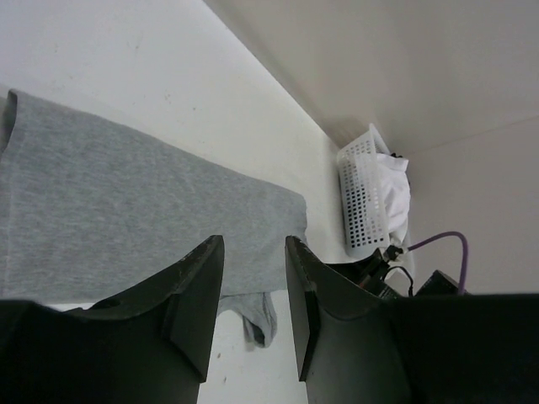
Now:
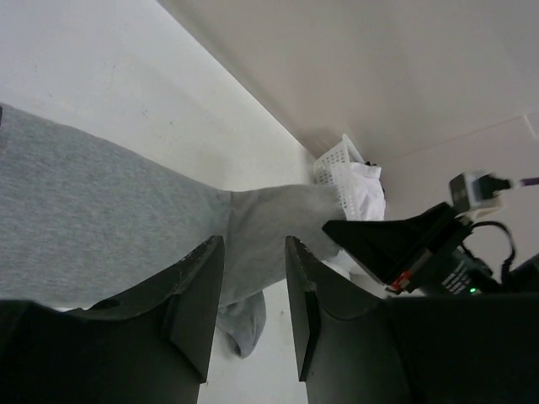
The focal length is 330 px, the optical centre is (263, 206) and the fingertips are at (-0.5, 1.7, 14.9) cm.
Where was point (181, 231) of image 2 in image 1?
[203, 219]
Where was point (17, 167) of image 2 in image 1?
[36, 160]
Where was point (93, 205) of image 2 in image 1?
[115, 196]
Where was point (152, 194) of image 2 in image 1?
[173, 181]
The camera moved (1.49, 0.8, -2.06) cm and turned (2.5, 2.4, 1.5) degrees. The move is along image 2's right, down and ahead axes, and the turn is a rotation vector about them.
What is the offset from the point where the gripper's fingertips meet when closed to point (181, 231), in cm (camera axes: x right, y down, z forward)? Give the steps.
Same point in image 1: (203, 219)
Lens distortion: small
With the camera's turn undone = (203, 219) rotated by (-2.5, -2.4, -1.5) degrees = (189, 235)
Disparity in x = 189 − 181 = 8 px, too small to triangulate
Depth ≈ 39.2 cm
Right of the camera = (x − centre x) × depth ÷ focal length = (181 − 263) × 39.2 ÷ 330 = -9.7 cm
Down from the camera = (y − centre y) × depth ÷ focal length = (231 − 206) × 39.2 ÷ 330 = 3.0 cm
From the fingertips = (right, down, depth) − fingertips = (-9.7, 3.0, 39.2) − (-0.5, 1.7, 14.9) = (-9.2, 1.3, 24.3) cm
Between the fingers? no
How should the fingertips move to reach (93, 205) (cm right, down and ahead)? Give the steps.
Same point in image 1: (115, 196)
Lens distortion: small
With the camera's turn undone = (115, 196) rotated by (-2.5, -2.4, -1.5) degrees = (98, 214)
Disparity in y = 214 − 205 = 9 px, too small to triangulate
Depth ≈ 30.5 cm
Right of the camera = (x − centre x) × depth ÷ focal length = (93 − 263) × 30.5 ÷ 330 = -15.7 cm
Down from the camera = (y − centre y) × depth ÷ focal length = (205 − 206) × 30.5 ÷ 330 = -0.1 cm
From the fingertips = (right, down, depth) − fingertips = (-15.7, -0.1, 30.5) − (-0.5, 1.7, 14.9) = (-15.2, -1.8, 15.6) cm
Between the fingers? no
